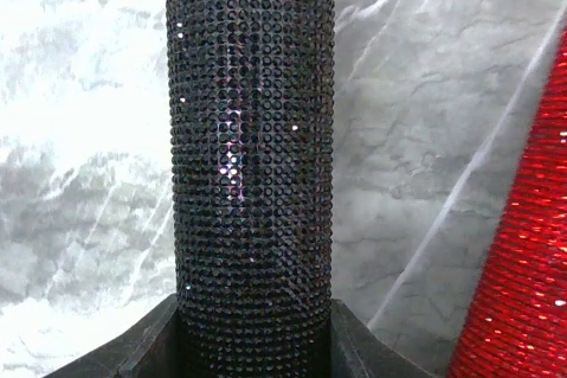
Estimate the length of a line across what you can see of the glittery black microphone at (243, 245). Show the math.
Actual span ≈ 3.6 cm
Edge pixels: (175, 245), (330, 245)
Span in pixels = 330 − 175 = 155 px
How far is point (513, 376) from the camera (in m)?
0.130
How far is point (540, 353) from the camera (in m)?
0.126
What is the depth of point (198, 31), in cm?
10.8
